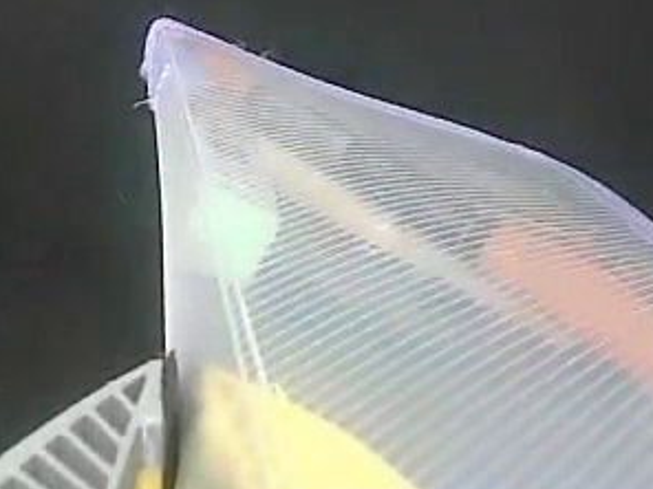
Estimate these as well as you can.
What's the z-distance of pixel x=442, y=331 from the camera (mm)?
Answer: It's 211 mm away.
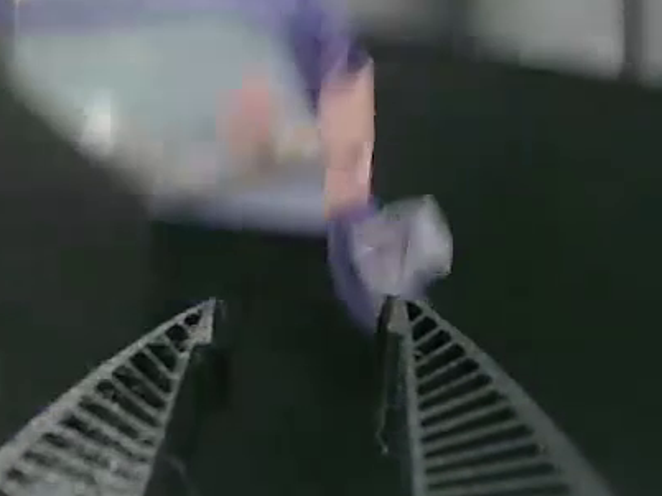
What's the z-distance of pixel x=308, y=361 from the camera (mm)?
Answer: It's 318 mm away.
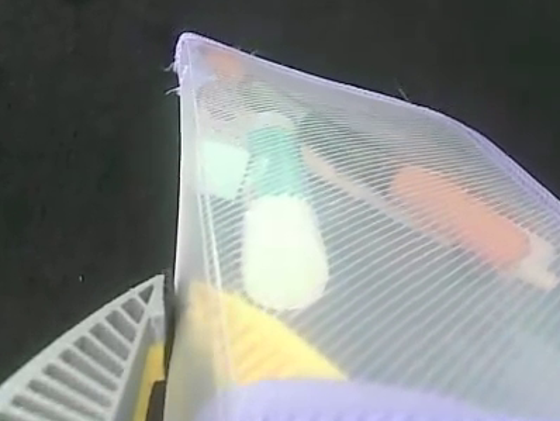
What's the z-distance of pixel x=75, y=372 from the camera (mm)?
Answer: It's 104 mm away.
